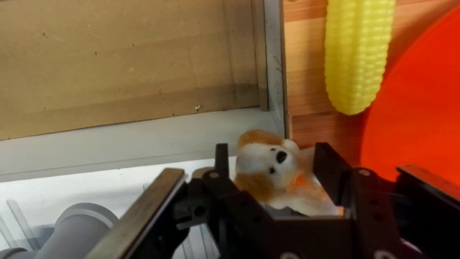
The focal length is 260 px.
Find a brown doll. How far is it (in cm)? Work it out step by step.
Position in the image: (280, 176)
Endpoints: (282, 208), (296, 143)
Size in the image = √((296 − 282)² + (208 − 143)²) = 66 px
Physical size ≈ 4.4 cm
Distance from the camera = focal length × physical size / size in the image = 260 × 4.4 / 66 = 17.3 cm
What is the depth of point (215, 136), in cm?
23.4
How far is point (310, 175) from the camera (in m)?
0.171
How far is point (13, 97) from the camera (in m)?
0.276
